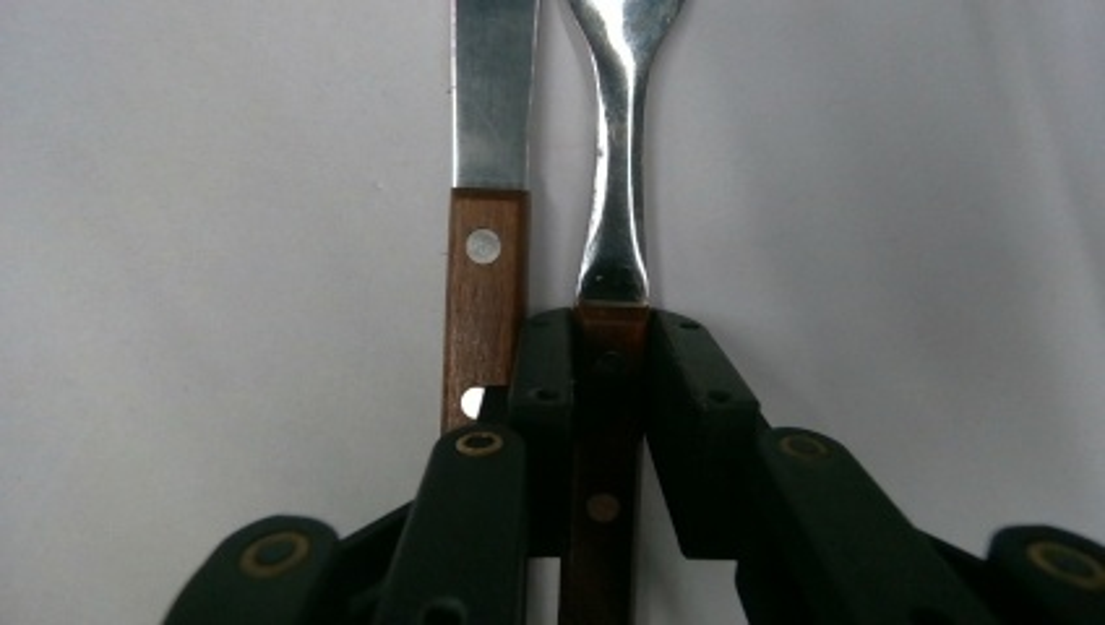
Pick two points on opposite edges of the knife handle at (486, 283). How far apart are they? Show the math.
Real size ≈ 3.2 cm
Endpoints: (482, 385), (490, 190)
Size in the image = √((490 - 482)² + (385 - 190)²) = 195 px
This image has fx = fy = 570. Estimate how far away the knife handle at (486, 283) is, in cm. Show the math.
Distance = focal length × real size / size in the image = 570 × 3.2 / 195 = 9.4 cm
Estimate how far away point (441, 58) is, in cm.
9.7
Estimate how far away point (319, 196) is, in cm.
10.3
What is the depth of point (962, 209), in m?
0.097
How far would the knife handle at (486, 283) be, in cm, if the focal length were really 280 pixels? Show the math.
Distance = focal length × real size / size in the image = 280 × 3.2 / 195 = 4.6 cm
